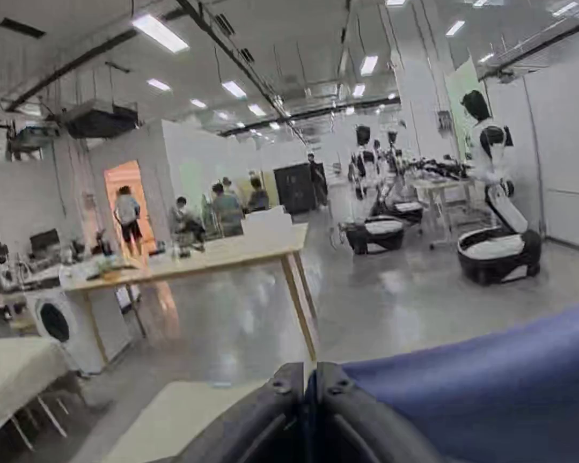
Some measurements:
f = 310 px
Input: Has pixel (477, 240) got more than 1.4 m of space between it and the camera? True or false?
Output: true
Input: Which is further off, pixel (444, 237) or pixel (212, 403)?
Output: pixel (444, 237)
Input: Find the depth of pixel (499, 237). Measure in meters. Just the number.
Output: 2.09
